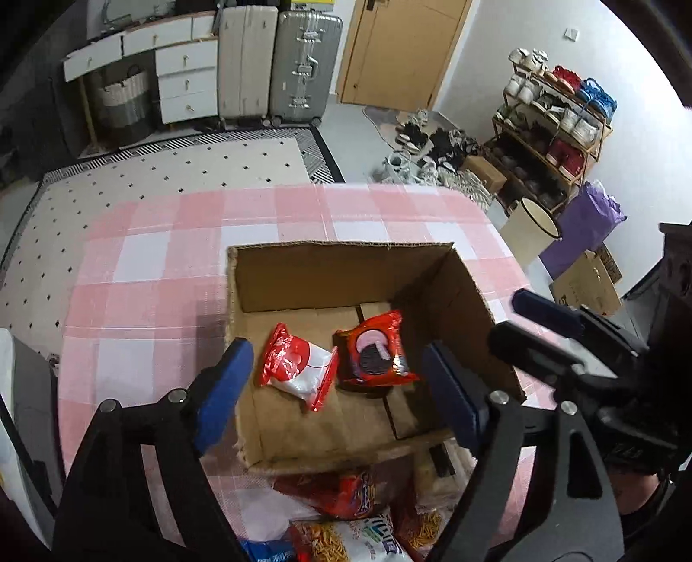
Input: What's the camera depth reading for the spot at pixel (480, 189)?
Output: approx. 1312 millimetres
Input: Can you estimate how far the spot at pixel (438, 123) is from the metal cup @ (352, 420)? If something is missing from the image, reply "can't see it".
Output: can't see it
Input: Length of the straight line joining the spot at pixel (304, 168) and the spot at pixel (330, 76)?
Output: approx. 699 millimetres
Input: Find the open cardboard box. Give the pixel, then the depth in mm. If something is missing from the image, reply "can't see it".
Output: (346, 268), 246 millimetres
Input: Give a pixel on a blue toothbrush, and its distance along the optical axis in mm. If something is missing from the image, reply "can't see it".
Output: can't see it
